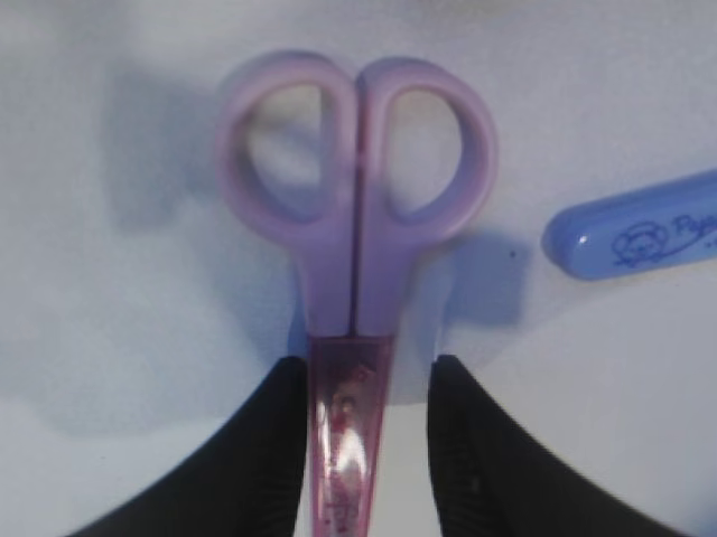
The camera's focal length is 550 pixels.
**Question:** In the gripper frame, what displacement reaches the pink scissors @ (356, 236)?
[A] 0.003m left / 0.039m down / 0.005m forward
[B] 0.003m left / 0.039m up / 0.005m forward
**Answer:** B

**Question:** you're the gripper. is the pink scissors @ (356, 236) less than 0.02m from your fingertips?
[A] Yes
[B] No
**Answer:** B

